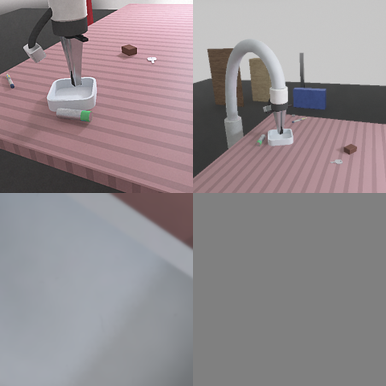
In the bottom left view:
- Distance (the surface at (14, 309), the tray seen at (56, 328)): 14 millimetres
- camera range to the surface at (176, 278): 124 millimetres
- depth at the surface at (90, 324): 125 millimetres
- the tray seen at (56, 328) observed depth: 124 millimetres
